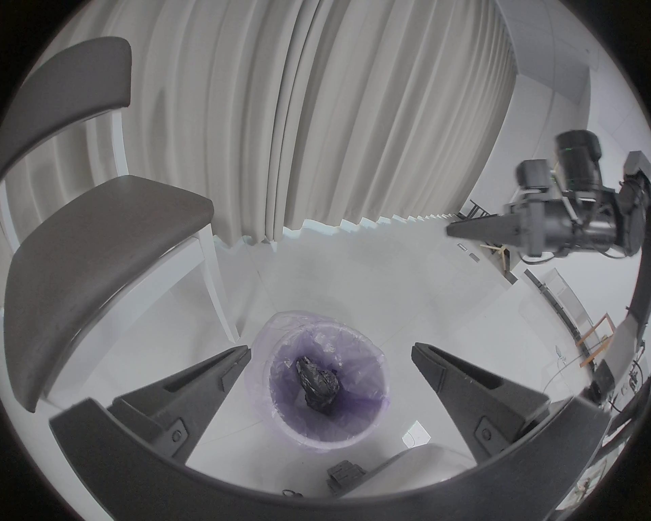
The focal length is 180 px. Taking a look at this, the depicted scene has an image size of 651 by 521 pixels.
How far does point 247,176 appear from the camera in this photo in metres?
0.619

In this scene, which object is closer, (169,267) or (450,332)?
(169,267)

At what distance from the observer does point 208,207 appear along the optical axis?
0.210m

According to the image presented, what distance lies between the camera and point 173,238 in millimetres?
166

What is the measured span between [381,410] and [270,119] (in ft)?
2.707

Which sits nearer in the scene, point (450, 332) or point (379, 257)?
point (450, 332)

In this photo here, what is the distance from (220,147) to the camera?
1.565 feet

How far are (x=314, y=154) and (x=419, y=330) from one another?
88.9 cm

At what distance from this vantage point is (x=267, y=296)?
63.0 cm

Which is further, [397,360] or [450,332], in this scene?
[450,332]

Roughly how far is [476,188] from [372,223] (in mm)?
2308

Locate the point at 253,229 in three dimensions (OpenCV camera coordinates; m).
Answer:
(-0.329, -0.151, 0.754)

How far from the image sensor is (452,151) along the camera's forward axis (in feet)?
4.113

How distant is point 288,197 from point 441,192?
173.1cm

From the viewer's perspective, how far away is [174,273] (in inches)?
7.86

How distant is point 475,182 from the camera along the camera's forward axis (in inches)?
80.58

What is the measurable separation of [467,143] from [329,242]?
1.860m

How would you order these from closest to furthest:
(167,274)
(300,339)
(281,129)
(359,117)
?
(167,274) < (300,339) < (281,129) < (359,117)

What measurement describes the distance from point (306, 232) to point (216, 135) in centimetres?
66.4

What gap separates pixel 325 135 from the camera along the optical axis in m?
0.679

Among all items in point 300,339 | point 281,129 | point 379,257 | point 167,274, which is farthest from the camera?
point 379,257

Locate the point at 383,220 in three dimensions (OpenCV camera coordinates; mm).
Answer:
(484, -348, 1411)

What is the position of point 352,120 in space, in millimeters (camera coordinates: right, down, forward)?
(123, -662, 677)
